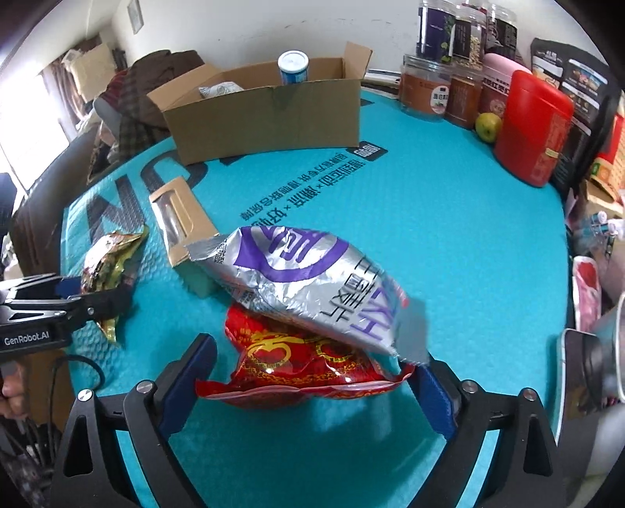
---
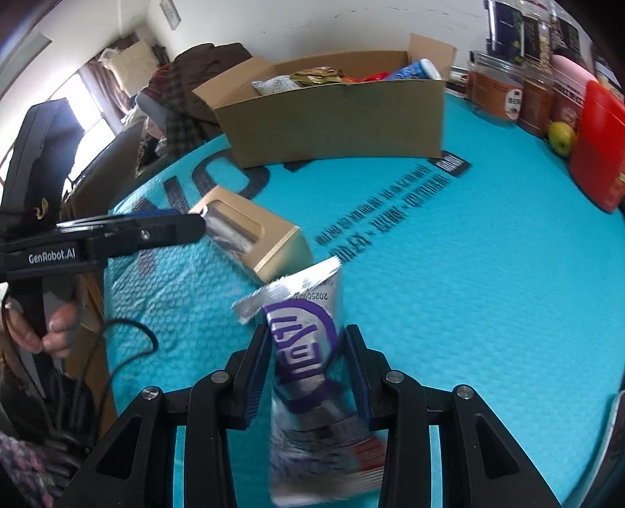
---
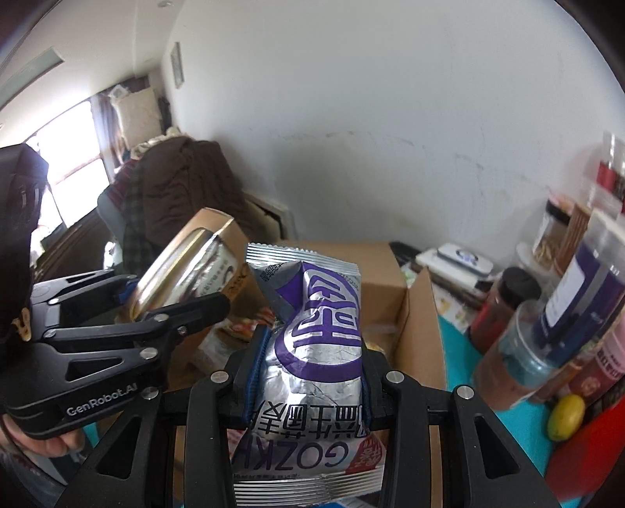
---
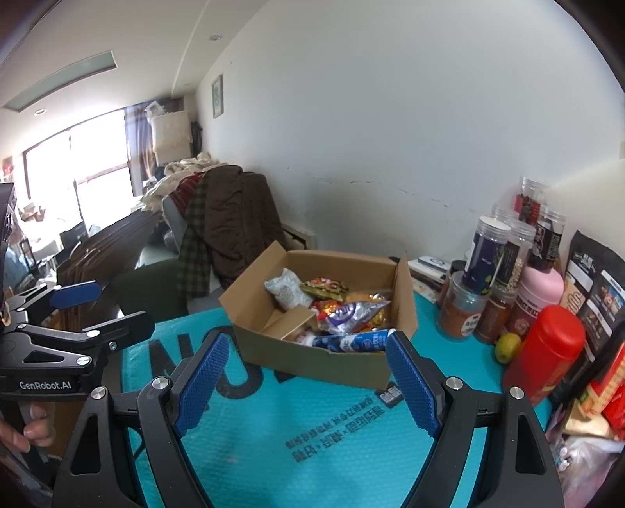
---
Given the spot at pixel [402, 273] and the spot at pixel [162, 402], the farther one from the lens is the spot at pixel [402, 273].
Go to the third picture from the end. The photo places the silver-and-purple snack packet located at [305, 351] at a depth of 10 centimetres.
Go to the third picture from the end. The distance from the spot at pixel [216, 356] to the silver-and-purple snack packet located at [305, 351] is 8 centimetres.
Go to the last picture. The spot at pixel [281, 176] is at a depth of 115 centimetres.
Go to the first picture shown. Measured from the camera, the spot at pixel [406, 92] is 30 centimetres away.
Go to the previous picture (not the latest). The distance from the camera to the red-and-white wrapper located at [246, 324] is 24 centimetres.
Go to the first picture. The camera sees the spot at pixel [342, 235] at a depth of 18 centimetres.
